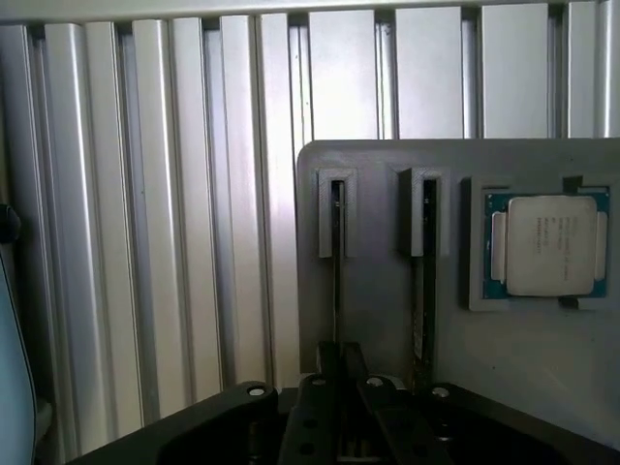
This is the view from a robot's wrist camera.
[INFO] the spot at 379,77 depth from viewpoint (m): 0.18
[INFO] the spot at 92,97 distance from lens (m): 0.18
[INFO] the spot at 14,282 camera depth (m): 0.18
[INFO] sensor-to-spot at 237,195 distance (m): 0.18
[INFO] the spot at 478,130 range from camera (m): 0.18
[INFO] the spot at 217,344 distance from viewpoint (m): 0.18
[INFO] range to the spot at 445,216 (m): 0.15
